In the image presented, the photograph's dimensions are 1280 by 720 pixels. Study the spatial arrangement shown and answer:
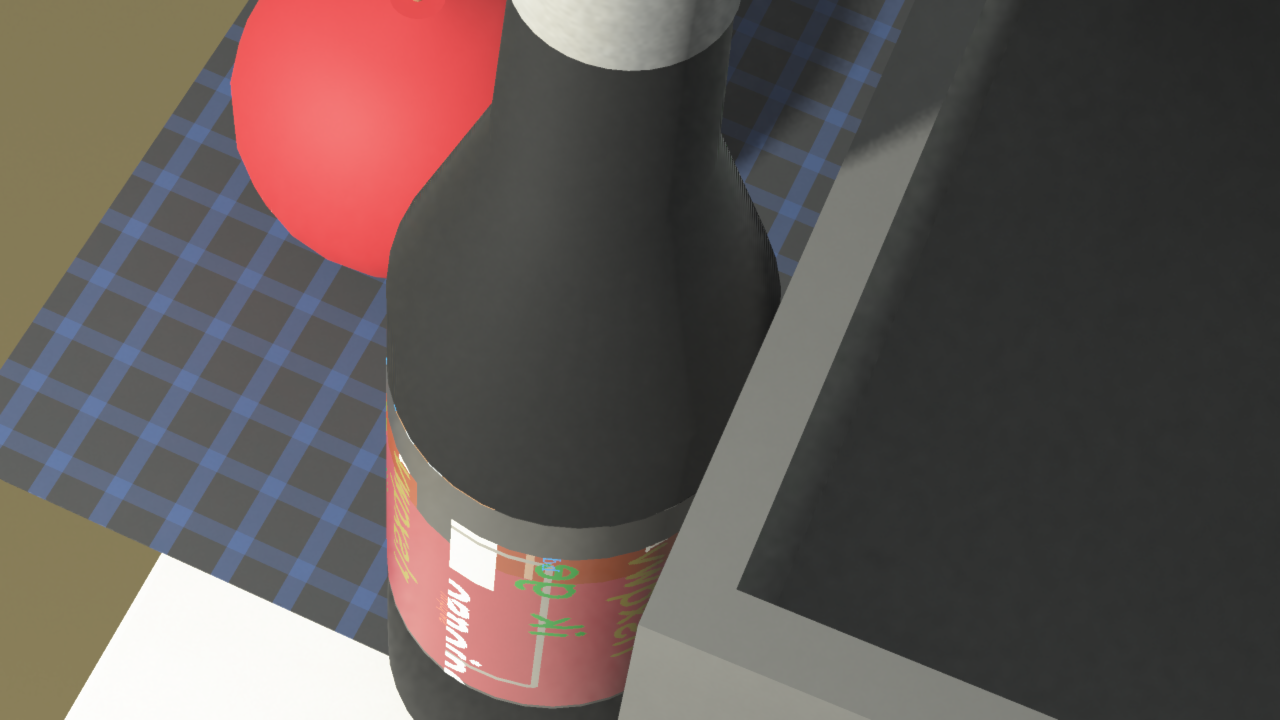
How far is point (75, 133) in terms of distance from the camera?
1542mm

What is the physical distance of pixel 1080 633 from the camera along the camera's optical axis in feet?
1.681

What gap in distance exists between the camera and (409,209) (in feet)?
1.259

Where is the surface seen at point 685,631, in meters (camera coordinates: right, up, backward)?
(0.006, -0.035, -0.324)

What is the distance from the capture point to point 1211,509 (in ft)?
1.735

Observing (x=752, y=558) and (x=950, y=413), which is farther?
(x=950, y=413)

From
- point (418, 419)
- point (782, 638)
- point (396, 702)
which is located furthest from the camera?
point (396, 702)

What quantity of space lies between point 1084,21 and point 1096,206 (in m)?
0.051

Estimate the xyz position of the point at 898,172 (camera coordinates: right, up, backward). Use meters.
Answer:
(0.037, 0.027, -0.361)

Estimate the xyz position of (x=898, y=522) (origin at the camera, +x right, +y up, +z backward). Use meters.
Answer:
(0.053, -0.033, -0.521)

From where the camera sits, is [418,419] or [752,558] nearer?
[752,558]

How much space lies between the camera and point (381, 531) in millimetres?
513

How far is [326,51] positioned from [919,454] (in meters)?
0.148

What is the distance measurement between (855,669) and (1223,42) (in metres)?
0.309

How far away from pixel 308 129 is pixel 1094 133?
186mm

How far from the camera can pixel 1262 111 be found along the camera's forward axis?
1.904ft

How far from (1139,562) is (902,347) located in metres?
0.067

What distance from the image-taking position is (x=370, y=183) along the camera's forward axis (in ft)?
1.613

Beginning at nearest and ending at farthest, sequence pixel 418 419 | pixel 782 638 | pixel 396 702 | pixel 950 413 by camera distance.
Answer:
pixel 782 638 < pixel 418 419 < pixel 396 702 < pixel 950 413

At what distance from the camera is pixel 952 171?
0.544 metres

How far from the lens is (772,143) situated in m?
0.568

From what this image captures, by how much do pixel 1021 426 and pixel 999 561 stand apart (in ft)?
0.106

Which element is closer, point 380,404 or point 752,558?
point 752,558
